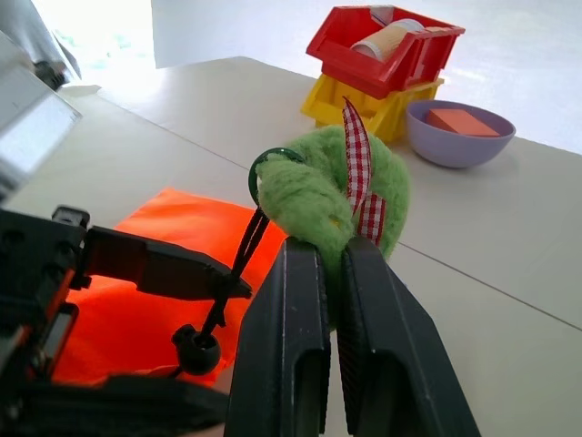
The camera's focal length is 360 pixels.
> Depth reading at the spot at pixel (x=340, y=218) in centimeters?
about 8.4 centimeters
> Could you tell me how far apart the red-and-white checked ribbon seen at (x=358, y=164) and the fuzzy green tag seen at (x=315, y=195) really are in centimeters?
about 2.6 centimeters
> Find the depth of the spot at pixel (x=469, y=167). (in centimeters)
about 45.2 centimeters
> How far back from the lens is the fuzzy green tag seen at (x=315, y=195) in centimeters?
about 8.5 centimeters
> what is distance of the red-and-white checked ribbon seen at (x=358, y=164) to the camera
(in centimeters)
about 10.4 centimeters
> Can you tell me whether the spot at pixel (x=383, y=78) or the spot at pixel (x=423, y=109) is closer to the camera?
the spot at pixel (x=383, y=78)
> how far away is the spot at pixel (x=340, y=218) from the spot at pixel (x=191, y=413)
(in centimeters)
about 7.0 centimeters
